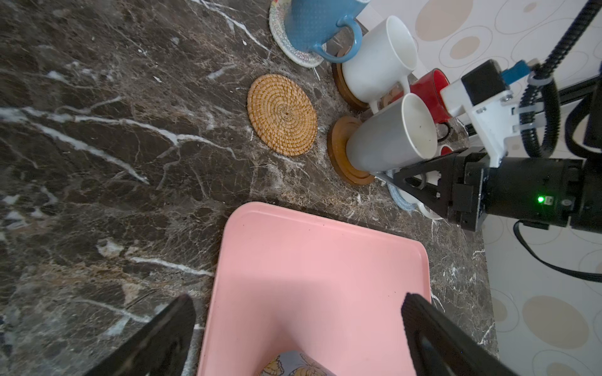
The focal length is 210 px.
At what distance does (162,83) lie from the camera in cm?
21.0

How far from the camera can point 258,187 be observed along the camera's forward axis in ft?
0.81

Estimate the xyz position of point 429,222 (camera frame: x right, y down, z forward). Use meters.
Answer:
(0.280, 0.068, 0.451)

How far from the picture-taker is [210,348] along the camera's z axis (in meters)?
0.19

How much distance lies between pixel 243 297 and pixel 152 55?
244mm

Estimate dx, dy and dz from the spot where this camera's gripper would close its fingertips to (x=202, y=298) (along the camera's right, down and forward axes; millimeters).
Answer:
(-89, 45, 102)

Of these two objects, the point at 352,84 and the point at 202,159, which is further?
the point at 352,84

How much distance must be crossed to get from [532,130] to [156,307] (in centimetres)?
36.7

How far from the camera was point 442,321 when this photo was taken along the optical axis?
74mm

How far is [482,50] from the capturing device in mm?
519

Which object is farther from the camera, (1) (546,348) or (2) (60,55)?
(1) (546,348)

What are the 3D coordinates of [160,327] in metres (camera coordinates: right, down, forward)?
(-0.048, 0.045, 0.073)

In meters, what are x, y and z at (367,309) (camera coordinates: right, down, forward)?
(0.099, 0.163, 0.303)

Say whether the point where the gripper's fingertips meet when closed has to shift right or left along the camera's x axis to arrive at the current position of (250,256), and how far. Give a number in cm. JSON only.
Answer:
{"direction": "left", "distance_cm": 5.0}

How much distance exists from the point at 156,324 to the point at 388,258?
34.6 centimetres

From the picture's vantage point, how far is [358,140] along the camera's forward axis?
302 millimetres

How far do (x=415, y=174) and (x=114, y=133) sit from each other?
320 mm

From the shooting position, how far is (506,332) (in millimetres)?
578

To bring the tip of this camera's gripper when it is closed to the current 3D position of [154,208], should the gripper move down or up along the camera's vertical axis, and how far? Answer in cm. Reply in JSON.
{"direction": "up", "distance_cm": 3.4}

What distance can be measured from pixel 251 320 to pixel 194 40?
11.44 inches

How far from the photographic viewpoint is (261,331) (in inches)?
8.55

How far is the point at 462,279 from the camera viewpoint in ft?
1.60

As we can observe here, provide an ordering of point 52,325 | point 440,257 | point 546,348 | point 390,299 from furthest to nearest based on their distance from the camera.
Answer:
point 546,348 > point 440,257 > point 390,299 > point 52,325

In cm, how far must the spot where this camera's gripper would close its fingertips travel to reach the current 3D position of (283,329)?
16.6

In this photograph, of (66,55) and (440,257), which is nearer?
(66,55)

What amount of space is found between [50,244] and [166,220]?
0.07 metres

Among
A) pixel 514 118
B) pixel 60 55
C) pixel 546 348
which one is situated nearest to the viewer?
pixel 60 55
